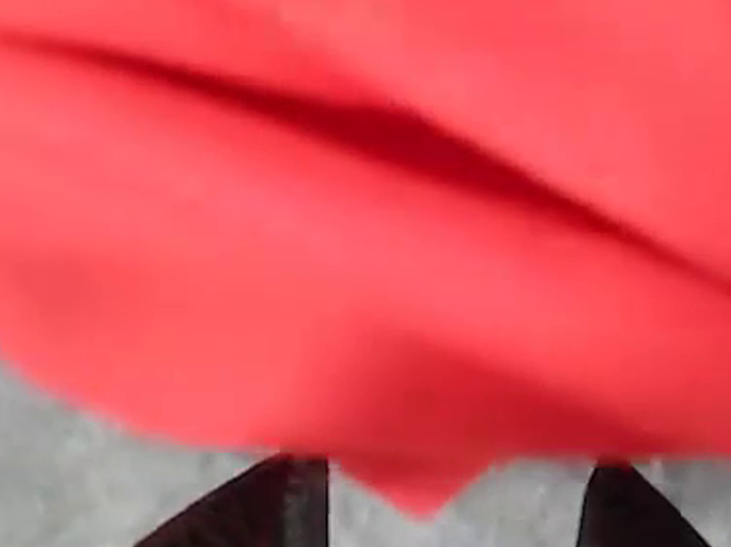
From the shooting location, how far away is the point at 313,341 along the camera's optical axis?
0.12 m

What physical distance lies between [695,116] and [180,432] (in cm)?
8.4

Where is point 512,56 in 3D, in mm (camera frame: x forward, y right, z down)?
(102, 17, -25)

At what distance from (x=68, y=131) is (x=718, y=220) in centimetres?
8.1

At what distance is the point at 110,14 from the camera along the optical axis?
10.4 centimetres

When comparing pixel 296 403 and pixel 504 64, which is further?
pixel 296 403

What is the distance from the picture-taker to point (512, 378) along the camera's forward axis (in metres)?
0.12

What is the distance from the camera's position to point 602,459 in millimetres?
129

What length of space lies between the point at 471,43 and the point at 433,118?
0.01 meters

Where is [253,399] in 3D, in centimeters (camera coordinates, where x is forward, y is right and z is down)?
(12.8, -1.7, 1.9)

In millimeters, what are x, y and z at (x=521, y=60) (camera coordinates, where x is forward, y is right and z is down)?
(102, 18, -25)

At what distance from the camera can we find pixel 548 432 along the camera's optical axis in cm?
12.6

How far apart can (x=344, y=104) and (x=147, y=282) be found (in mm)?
37

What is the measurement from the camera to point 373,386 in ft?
0.41

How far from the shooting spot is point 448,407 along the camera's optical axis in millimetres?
125

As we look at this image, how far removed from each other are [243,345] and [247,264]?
13mm

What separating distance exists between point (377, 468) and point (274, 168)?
0.166 ft

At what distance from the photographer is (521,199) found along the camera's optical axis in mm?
112

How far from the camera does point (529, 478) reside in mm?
133

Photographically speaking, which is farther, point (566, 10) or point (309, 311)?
point (309, 311)
